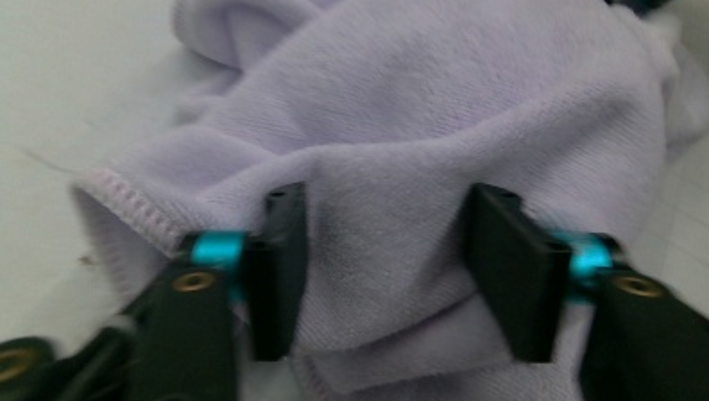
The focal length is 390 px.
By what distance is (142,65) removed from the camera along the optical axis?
0.171 metres

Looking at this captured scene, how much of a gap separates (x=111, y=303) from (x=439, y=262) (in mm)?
107

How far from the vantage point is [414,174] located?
0.093 metres

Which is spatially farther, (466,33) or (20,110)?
(20,110)

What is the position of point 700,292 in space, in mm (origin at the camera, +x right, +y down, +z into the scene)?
(141, 37, 159)

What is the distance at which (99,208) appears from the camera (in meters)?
0.092

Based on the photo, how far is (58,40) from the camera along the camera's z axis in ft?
0.560

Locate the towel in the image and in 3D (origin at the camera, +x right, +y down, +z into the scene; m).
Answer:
(419, 95), at (0.018, -0.029, 0.108)

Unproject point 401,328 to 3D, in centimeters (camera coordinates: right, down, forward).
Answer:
(1.2, 3.3, 10.0)

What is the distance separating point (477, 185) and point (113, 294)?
0.396 feet

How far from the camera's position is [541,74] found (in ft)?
0.339

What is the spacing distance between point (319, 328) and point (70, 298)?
0.296 feet

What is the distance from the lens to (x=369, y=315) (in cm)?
9.6

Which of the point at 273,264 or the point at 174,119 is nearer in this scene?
the point at 273,264

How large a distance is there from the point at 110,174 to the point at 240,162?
3.0cm

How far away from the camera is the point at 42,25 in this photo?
0.568 feet

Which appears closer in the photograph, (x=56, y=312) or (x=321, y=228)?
(x=321, y=228)

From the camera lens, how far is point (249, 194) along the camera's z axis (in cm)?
9.4
